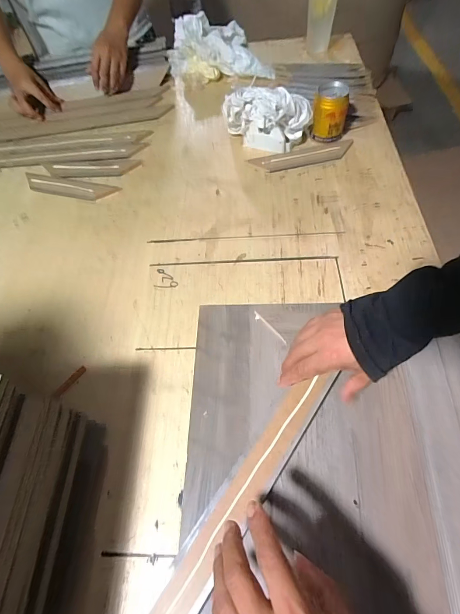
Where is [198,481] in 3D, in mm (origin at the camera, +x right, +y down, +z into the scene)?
(-36, 200, 358)

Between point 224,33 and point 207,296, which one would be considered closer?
point 207,296

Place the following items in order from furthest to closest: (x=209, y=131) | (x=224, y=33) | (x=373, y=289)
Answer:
(x=224, y=33) → (x=209, y=131) → (x=373, y=289)

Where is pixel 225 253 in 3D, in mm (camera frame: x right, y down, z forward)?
(-8, -90, 527)

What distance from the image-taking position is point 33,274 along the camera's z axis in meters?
0.54

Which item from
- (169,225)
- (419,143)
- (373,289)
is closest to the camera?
(373,289)

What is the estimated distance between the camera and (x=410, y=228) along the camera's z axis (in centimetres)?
51.9

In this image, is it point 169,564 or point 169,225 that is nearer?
point 169,564

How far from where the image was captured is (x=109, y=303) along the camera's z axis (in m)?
0.50

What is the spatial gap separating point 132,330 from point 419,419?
0.39 meters

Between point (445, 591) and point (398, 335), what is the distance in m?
0.24

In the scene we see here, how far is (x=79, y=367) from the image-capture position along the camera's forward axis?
0.44m

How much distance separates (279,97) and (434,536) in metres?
0.66

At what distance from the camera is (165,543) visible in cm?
33.7

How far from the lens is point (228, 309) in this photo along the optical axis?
1.540ft

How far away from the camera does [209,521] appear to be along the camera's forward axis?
1.066 ft

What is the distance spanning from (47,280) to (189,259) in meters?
0.24

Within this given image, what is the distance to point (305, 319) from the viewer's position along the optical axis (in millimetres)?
421

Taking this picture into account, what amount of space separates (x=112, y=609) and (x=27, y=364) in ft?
1.04

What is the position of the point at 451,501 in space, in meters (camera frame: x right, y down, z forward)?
(0.229, 0.201, 0.322)

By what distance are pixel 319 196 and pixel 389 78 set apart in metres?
2.11

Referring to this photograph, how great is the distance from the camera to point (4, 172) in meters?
0.66
